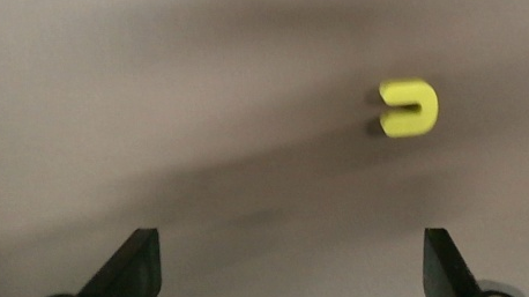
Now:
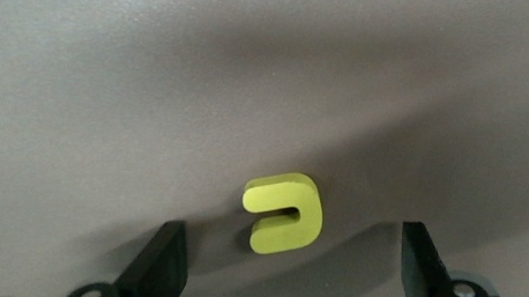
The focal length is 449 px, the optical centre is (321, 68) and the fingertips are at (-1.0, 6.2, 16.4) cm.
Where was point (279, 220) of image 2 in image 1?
[404, 113]
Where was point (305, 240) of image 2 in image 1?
[423, 130]
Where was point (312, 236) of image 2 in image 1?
[428, 126]
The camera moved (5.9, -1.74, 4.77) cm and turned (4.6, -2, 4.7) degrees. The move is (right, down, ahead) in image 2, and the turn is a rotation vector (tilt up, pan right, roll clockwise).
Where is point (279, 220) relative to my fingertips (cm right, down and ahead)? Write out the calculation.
In image 1: (404, 113)
Lens distortion: small
With the camera's turn undone = (404, 113) rotated by (-4.6, 2, -4.7) degrees = (426, 142)
Disparity in x = 426 − 279 = 147 px
Pixels from centre = 426 − 321 = 105 px
Depth = (focal length × move right − pixels from centre × move ahead) / disparity = (449 × 5.9 − 105 × 4.77) / 147 = (2649.1 − 500.85) / 147 = 2148.25 / 147 = 14.6 cm
Right of the camera = (x − centre x) × depth / focal length = (279 − 321) × 14.6 / 449 = -1.4 cm
Down from the camera = (y − centre y) × depth / focal length = (220 − 68) × 14.6 / 449 = 4.9 cm
Offset = (right, down, depth) − fingertips = (-1.4, 4.9, 14.6) − (-1.0, 6.2, 16.4) = (-0.4, -1.3, -1.8) cm
Would the fingertips close on that exact spot? maybe
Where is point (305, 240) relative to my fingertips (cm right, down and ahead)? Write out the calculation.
In image 1: (423, 130)
Lens distortion: small
With the camera's turn undone = (423, 130) rotated by (-4.6, 2, -4.7) degrees = (448, 158)
Disparity in x = 448 − 305 = 143 px
Pixels from centre = 448 − 321 = 127 px
Depth = (focal length × move right − pixels from centre × move ahead) / disparity = (449 × 5.9 − 127 × 4.77) / 143 = (2649.1 − 605.79) / 143 = 2043.31 / 143 = 14.3 cm
Right of the camera = (x − centre x) × depth / focal length = (305 − 321) × 14.3 / 449 = -0.5 cm
Down from the camera = (y − centre y) × depth / focal length = (240 − 68) × 14.3 / 449 = 5.5 cm
Offset = (right, down, depth) − fingertips = (-0.5, 5.5, 14.3) − (-1.0, 6.2, 16.4) = (0.5, -0.7, -2.1) cm
Would the fingertips close on that exact spot? yes
